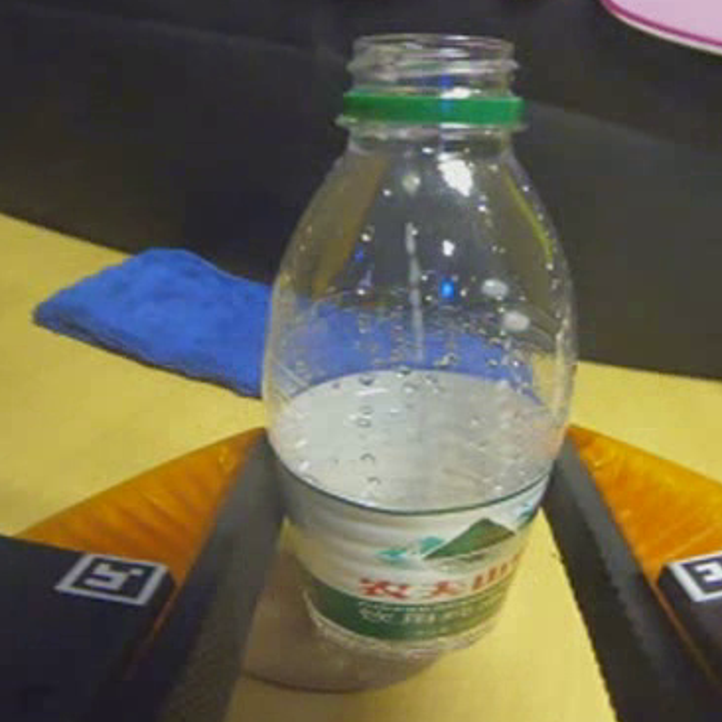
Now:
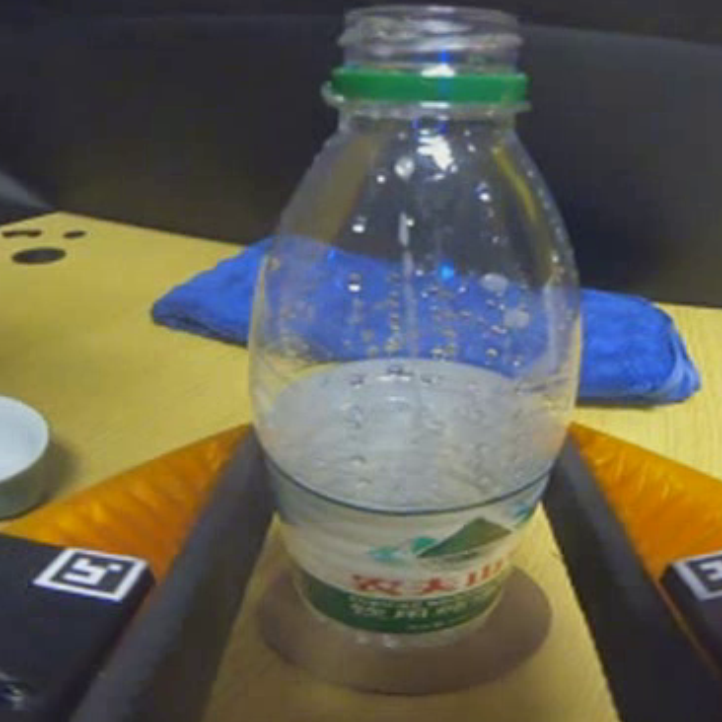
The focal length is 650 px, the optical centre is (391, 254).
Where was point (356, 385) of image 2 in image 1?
moved
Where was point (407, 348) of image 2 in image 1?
moved
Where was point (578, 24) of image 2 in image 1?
hidden
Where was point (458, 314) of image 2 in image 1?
moved
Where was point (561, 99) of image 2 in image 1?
hidden
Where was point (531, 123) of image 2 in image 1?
hidden
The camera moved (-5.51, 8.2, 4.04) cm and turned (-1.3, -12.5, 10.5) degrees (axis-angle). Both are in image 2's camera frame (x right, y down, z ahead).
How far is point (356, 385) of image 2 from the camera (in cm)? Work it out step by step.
In image 1: it moved, so can't triangulate
Depth by eye ≈ 11.2 cm
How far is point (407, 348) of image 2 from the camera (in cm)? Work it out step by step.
In image 1: it moved, so can't triangulate
Depth by eye ≈ 11.0 cm
